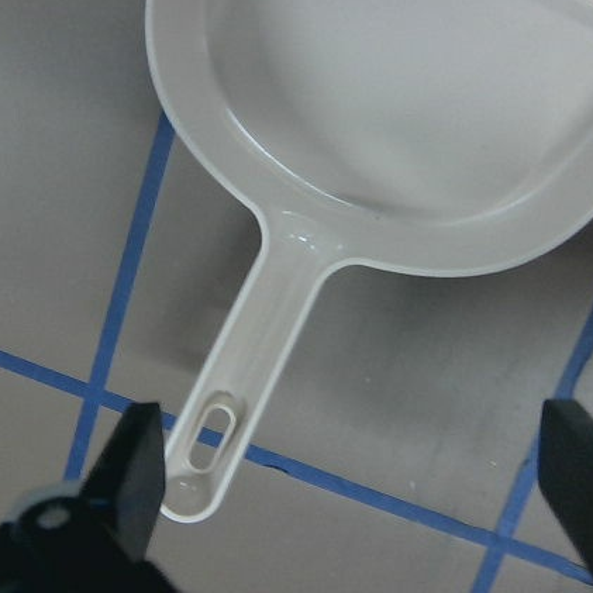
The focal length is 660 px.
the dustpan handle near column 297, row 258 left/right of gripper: Left
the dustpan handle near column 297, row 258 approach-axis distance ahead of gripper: 12.6 centimeters
